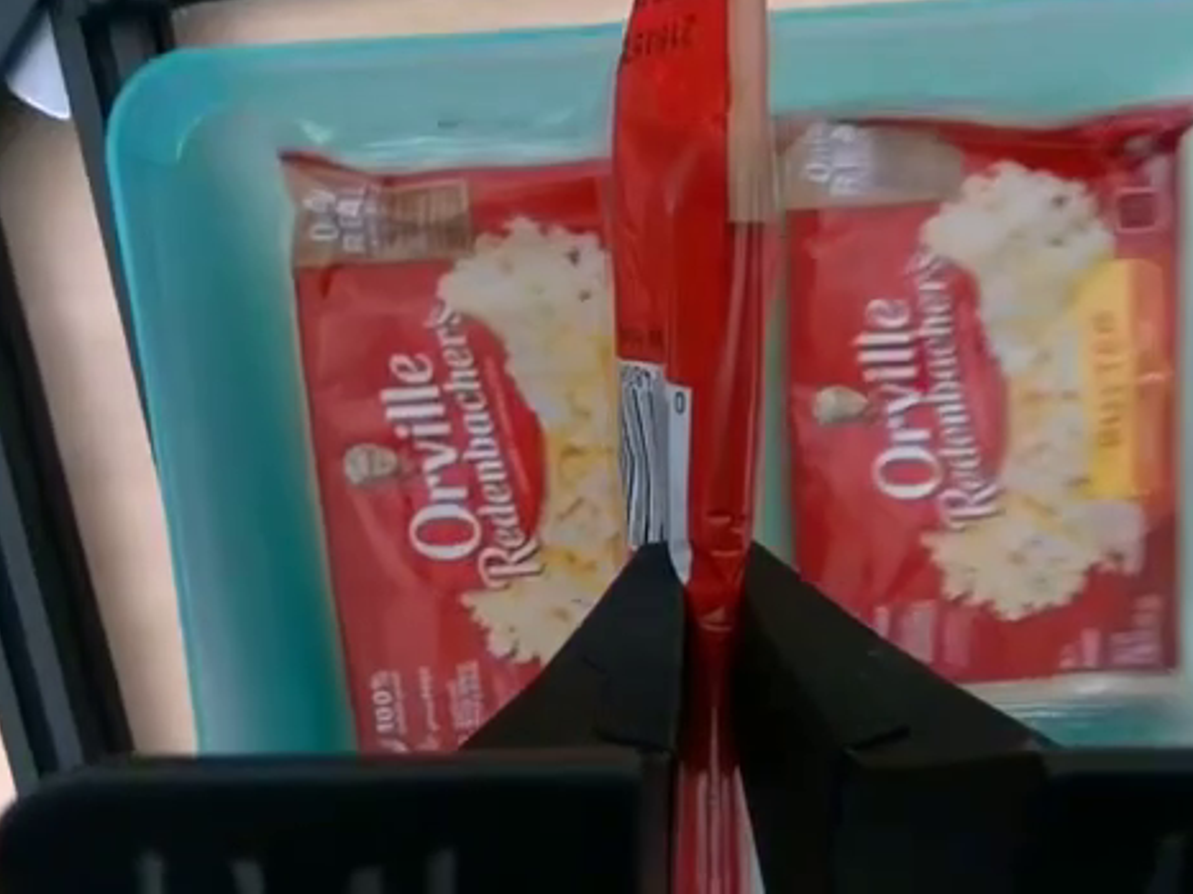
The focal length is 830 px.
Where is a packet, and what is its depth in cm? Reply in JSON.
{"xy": [984, 236], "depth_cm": 20.9}
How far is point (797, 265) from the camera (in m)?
0.210
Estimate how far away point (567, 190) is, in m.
0.205
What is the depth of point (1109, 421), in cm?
21.7
